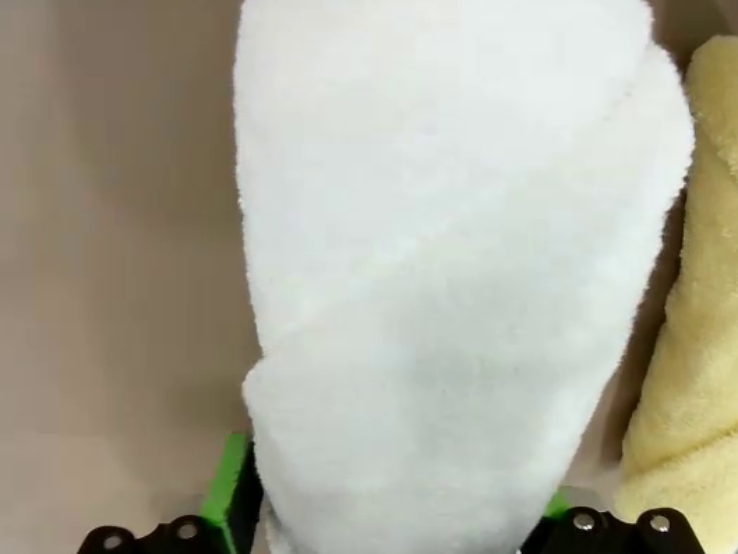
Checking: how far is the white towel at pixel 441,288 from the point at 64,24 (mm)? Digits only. 112
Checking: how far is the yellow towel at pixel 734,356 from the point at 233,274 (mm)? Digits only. 162
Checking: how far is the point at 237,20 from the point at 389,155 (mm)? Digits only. 78
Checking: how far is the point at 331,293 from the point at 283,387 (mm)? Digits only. 20
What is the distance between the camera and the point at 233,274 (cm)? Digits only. 13.6
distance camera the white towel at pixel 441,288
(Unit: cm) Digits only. 6.9
